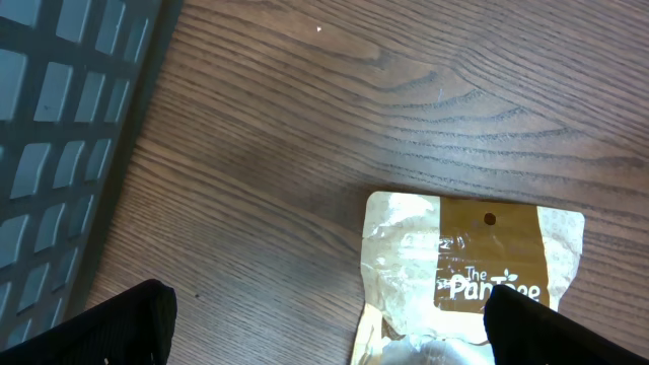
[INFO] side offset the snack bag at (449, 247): 7 cm to the right
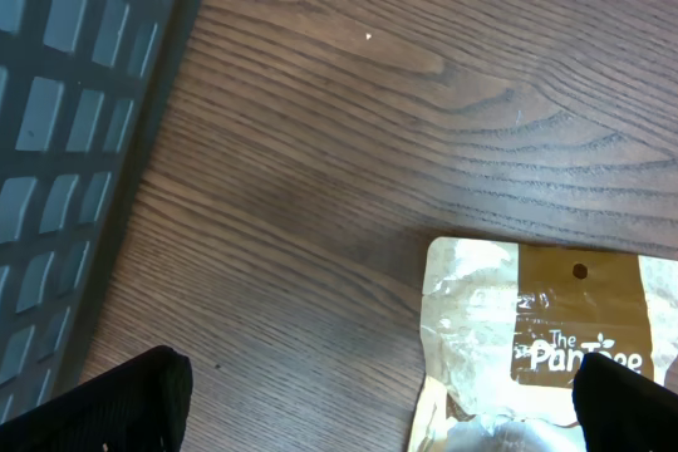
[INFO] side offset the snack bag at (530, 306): 7 cm to the right
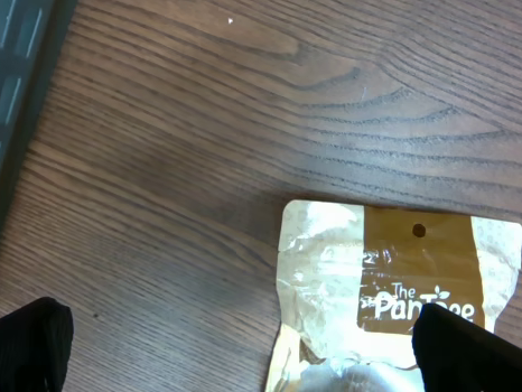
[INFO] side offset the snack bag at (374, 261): 7 cm to the right
